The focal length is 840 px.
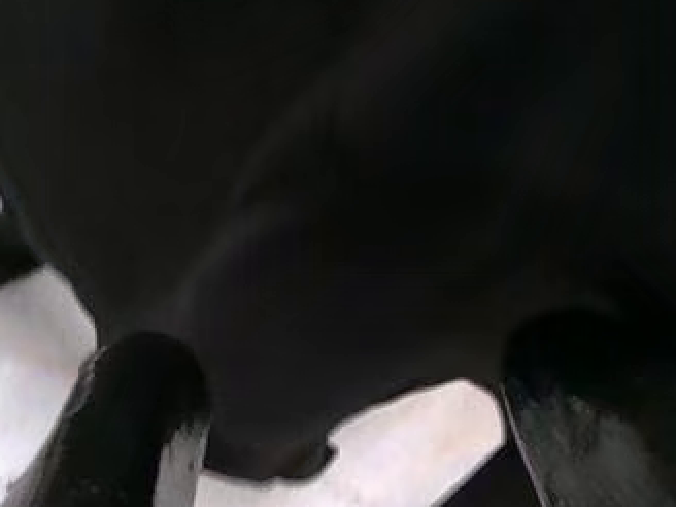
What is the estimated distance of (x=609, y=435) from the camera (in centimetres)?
7.9

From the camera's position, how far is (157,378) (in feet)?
0.268

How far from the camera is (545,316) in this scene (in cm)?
10.0

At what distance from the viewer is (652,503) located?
2.79 inches

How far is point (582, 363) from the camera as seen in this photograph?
8.9 centimetres

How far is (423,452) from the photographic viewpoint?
775 millimetres

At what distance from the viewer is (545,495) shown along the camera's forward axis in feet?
0.310

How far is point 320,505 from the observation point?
29.61 inches

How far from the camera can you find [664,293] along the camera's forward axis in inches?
3.76
